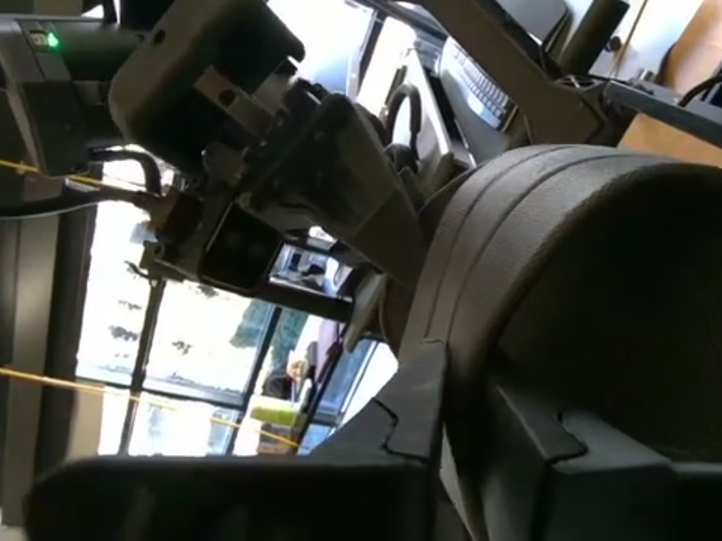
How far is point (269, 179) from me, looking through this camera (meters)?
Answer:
Close to 0.197 meters.
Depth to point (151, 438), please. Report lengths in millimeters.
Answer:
It's roughly 4272 millimeters from the lens.
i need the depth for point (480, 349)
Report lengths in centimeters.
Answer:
Somewhere near 8.7 centimeters.
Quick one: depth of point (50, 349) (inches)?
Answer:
It's roughly 147.4 inches from the lens.
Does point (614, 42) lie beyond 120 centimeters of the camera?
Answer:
no
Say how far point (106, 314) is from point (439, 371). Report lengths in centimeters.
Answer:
Straight line: 408.9 centimeters.
